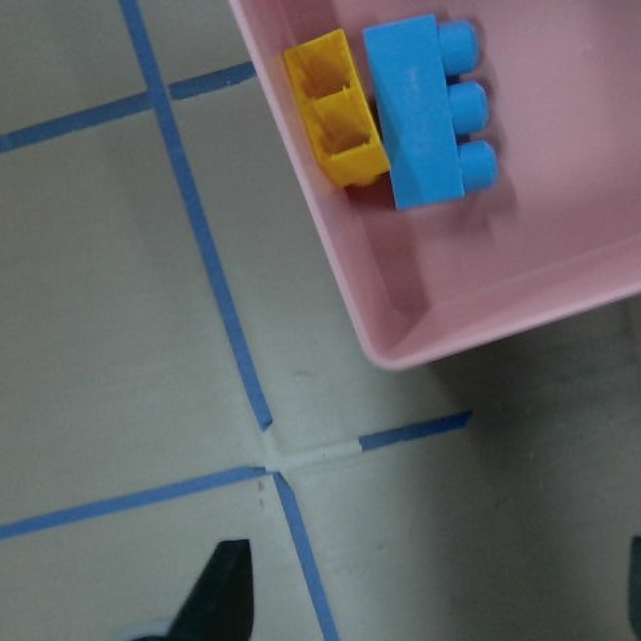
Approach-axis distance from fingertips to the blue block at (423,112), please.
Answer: 18.2 centimeters
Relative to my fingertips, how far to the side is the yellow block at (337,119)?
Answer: 4.3 centimeters to the left
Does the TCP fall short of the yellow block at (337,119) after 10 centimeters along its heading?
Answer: yes
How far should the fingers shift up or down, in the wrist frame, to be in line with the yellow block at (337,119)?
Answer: 14.1 centimeters up
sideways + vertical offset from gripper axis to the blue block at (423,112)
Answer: 0.1 centimeters to the right, then 14.8 centimeters up
